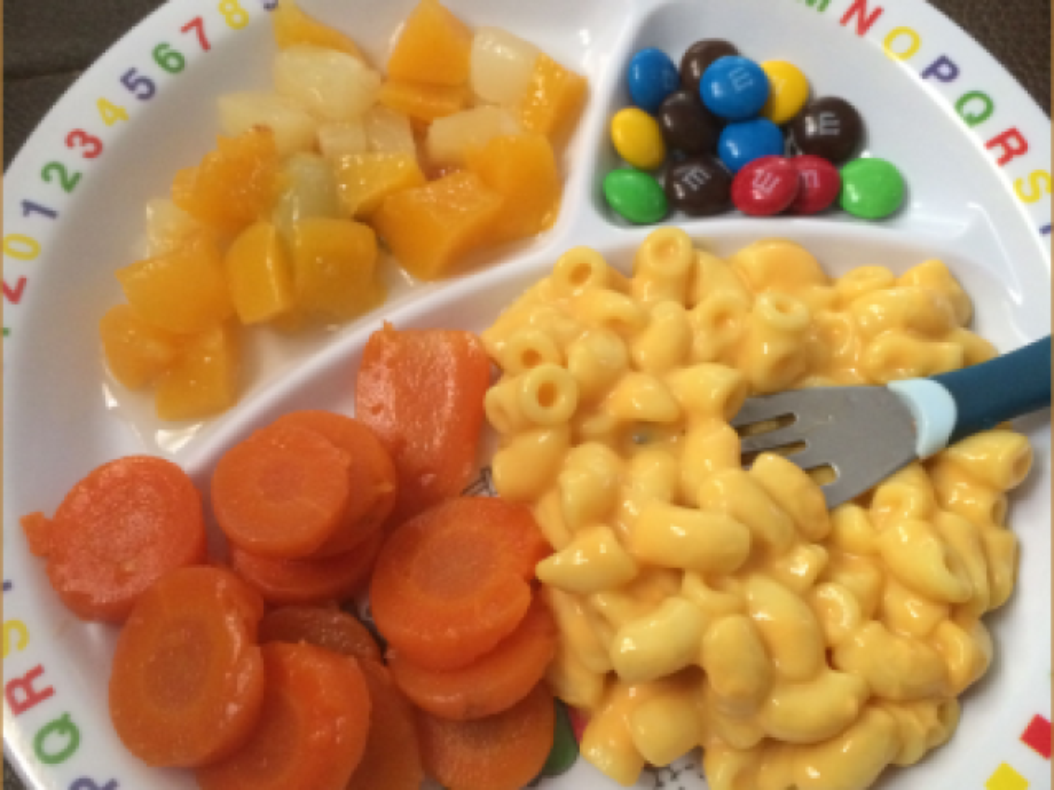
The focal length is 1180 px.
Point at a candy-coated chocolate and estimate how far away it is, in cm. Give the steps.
Location: (829, 129)
Edges: (791, 127), (862, 130)
Size in pixels = sqrt((862 - 791)^2 + (130 - 127)^2) = 71 px
Actual size ≈ 1.4 cm
Distance from the camera = focal length * actual size / size in pixels = 1180 * 1.4 / 71 = 23.3 cm
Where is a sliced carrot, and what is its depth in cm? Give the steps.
Location: (425, 408)
Edges: (419, 329), (432, 504)
Size in pixels = sqrt((432 - 419)^2 + (504 - 329)^2) = 175 px
Actual size ≈ 3.3 cm
Distance from the camera = focal length * actual size / size in pixels = 1180 * 3.3 / 175 = 22.3 cm
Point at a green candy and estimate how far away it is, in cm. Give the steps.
Location: (872, 188)
Edges: (842, 185), (903, 191)
Size in pixels = sqrt((903 - 842)^2 + (191 - 185)^2) = 61 px
Actual size ≈ 1.2 cm
Distance from the camera = focal length * actual size / size in pixels = 1180 * 1.2 / 61 = 23.2 cm
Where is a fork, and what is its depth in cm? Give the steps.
Location: (893, 418)
Edges: (741, 455), (1048, 382)
Size in pixels = sqrt((1048 - 741)^2 + (455 - 382)^2) = 316 px
Actual size ≈ 5.6 cm
Distance from the camera = focal length * actual size / size in pixels = 1180 * 5.6 / 316 = 20.9 cm
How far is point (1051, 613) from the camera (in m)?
0.205
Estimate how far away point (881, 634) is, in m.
0.196
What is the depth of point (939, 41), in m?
0.236
